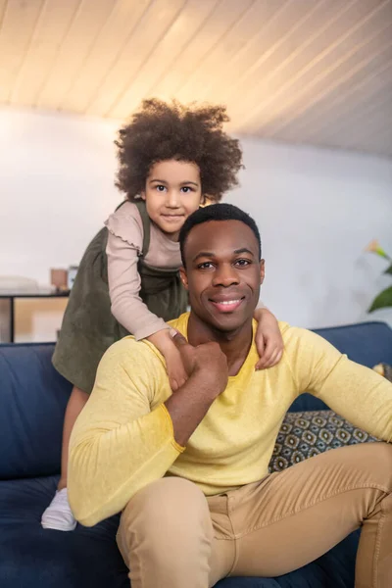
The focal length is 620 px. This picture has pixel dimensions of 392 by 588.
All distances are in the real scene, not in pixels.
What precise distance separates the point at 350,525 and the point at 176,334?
0.58m

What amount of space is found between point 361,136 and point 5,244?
2978 millimetres

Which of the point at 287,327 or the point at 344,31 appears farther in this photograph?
the point at 344,31

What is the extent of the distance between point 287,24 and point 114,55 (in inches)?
39.5

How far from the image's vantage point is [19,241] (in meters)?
4.20

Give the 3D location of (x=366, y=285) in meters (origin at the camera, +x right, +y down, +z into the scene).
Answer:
(1.51, -0.07, 5.52)

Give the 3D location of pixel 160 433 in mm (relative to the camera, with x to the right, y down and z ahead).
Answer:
(-66, 258, 1145)

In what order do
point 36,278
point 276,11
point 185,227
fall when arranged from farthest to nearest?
point 36,278 > point 276,11 > point 185,227

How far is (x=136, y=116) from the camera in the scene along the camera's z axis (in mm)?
1979

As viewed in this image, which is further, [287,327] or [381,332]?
[381,332]

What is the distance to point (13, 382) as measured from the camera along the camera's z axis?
2.01 m

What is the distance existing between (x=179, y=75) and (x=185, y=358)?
2917 millimetres

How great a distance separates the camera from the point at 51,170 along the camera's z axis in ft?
14.1

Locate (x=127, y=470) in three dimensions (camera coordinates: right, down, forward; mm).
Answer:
(-124, 323, 1134)

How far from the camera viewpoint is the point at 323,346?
1505mm

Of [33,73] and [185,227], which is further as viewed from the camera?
[33,73]

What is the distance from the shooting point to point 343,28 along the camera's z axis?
3531mm

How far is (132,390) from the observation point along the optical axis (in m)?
1.28

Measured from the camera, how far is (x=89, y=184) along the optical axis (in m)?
4.41

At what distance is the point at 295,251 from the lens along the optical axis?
205 inches

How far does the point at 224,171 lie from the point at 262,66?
2194 mm

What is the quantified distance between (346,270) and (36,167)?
9.08 ft

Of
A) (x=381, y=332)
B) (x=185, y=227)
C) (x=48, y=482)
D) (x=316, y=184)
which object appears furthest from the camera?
(x=316, y=184)
